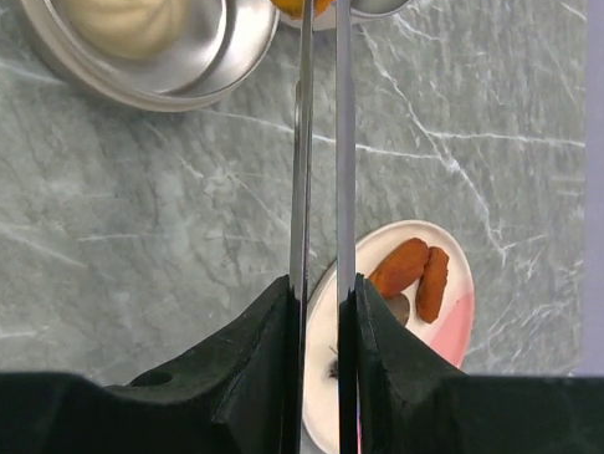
Find the distance between the surface at column 237, row 69 and the camera. Answer in a sentence.
The distance from the camera to the surface at column 237, row 69 comes out to 0.254 m.
What's the distance to the surface at column 475, row 322 from the camera position? Answer in a sentence.
Looking through the camera, the surface at column 475, row 322 is about 0.501 m away.
How much distance separates the camera from the surface at column 528, row 391? Answer in a sentence.
The depth of the surface at column 528, row 391 is 0.032 m.
Which has the larger depth value, the surface at column 318, row 179 or the surface at column 516, row 157? Answer in a sentence.
Between the surface at column 516, row 157 and the surface at column 318, row 179, the one that lies farther from the camera is the surface at column 516, row 157.
Please report the distance between the lens and the surface at column 158, row 9. Answer in a sentence.
The camera sees the surface at column 158, row 9 at a depth of 0.226 m.
What's the z-distance of the surface at column 450, row 158 from the camera? Answer in a sentence.
The surface at column 450, row 158 lies at roughly 0.434 m from the camera.
How far is the surface at column 237, row 69 from the surface at column 158, row 9? Answer in a sentence.
Measured point to point, the surface at column 237, row 69 and the surface at column 158, row 9 are 0.046 m apart.
